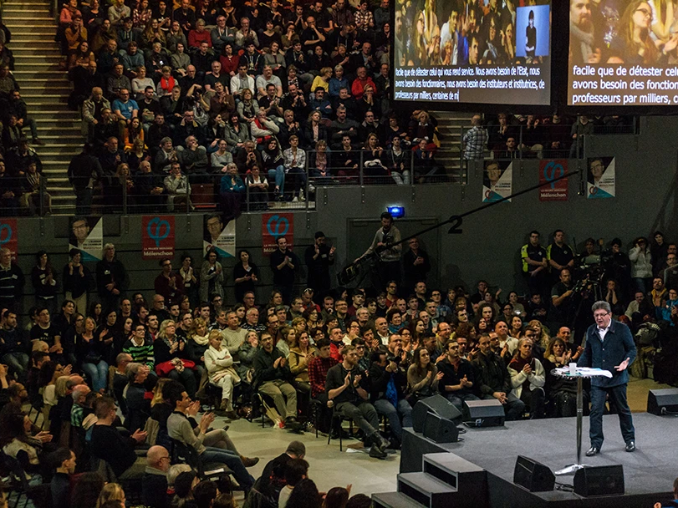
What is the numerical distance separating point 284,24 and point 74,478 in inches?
546

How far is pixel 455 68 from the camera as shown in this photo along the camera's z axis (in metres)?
12.1

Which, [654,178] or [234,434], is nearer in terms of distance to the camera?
[234,434]

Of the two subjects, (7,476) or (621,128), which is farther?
(621,128)

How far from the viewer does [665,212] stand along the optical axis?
819 inches

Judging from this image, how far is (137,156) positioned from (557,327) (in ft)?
22.4

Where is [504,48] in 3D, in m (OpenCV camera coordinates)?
(1.55, -1.92, 11.18)

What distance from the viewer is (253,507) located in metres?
9.06

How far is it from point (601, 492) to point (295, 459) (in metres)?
2.72

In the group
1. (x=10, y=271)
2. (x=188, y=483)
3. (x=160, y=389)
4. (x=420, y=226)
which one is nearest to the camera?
(x=188, y=483)

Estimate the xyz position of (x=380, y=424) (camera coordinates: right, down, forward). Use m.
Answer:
(0.49, 2.01, 14.02)

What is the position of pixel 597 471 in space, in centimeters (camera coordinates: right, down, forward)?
(214, 181, 988)

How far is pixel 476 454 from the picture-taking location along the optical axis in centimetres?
1128

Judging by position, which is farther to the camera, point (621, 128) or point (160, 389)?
point (621, 128)

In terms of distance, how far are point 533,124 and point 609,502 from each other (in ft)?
35.8

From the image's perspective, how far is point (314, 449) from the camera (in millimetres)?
13099

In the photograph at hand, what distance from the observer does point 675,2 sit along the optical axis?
34.7ft

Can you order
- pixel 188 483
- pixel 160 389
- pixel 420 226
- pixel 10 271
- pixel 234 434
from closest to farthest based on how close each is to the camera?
pixel 188 483
pixel 160 389
pixel 234 434
pixel 10 271
pixel 420 226

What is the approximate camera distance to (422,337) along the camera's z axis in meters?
14.2

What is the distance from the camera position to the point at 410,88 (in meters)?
13.1

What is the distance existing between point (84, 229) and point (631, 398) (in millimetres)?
8036

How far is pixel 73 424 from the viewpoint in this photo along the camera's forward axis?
434 inches

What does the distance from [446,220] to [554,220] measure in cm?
190
